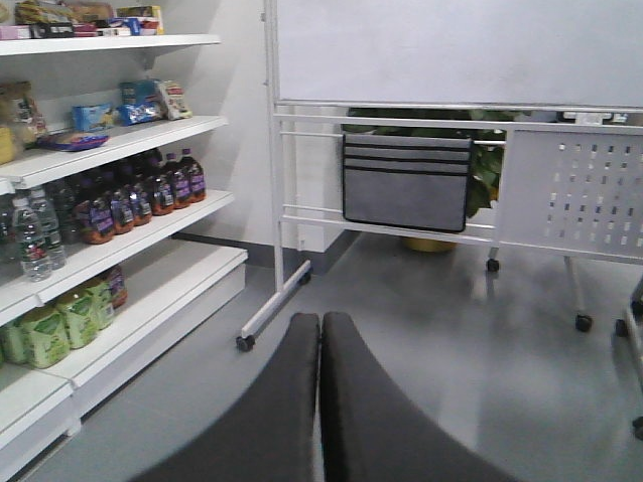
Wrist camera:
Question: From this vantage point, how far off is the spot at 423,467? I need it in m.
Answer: About 0.061 m.

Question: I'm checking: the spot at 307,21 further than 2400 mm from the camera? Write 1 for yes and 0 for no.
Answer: 0

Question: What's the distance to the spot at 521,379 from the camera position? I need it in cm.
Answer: About 154.7 cm.

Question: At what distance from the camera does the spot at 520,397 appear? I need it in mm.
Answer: About 1472 mm.

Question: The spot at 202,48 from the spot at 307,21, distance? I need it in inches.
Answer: About 27.3 in.

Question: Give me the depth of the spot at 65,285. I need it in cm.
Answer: About 130.7 cm.

